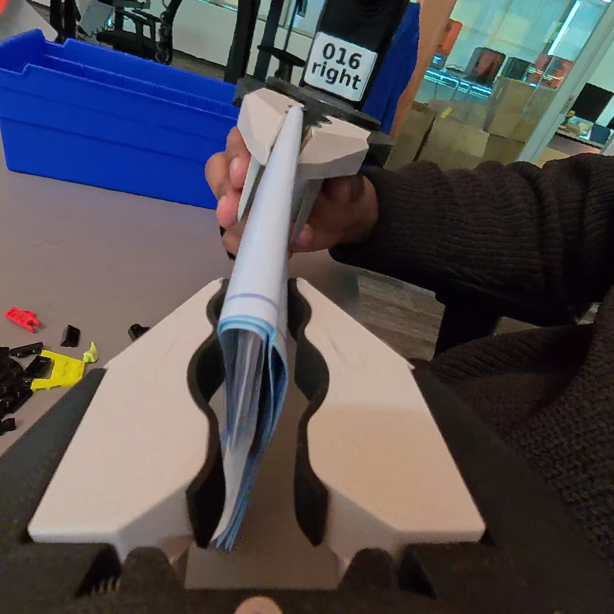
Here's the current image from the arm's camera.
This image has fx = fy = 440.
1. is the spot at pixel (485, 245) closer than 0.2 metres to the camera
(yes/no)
No
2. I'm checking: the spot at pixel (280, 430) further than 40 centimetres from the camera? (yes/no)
No
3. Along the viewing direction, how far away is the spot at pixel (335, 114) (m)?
0.254
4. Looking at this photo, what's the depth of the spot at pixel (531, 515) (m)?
0.068
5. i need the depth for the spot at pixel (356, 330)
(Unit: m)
0.109
